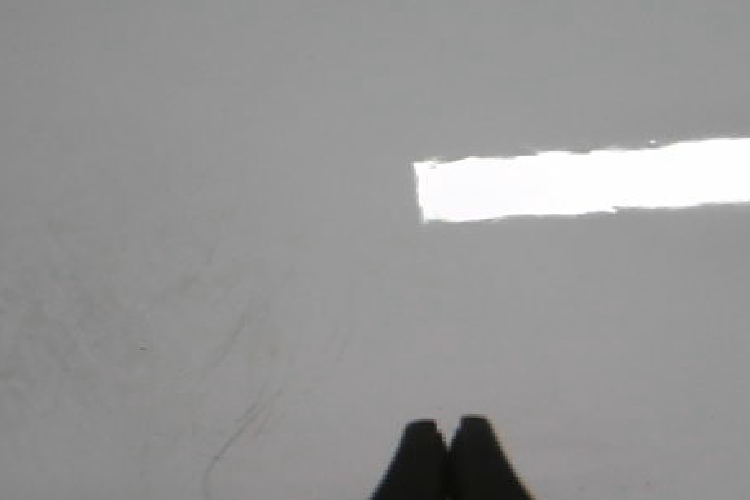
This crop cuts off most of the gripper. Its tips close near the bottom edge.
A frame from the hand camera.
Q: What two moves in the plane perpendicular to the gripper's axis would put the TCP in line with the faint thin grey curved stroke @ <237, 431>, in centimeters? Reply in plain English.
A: The sideways and vertical offset from the gripper's axis to the faint thin grey curved stroke @ <237, 431> is 7.7cm left and 9.4cm down.
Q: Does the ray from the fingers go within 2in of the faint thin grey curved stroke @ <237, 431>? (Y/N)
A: N
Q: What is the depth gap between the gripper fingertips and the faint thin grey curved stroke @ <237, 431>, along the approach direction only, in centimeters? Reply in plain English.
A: The remaining forward travel before the fingers are even with the faint thin grey curved stroke @ <237, 431> is 16.0cm.
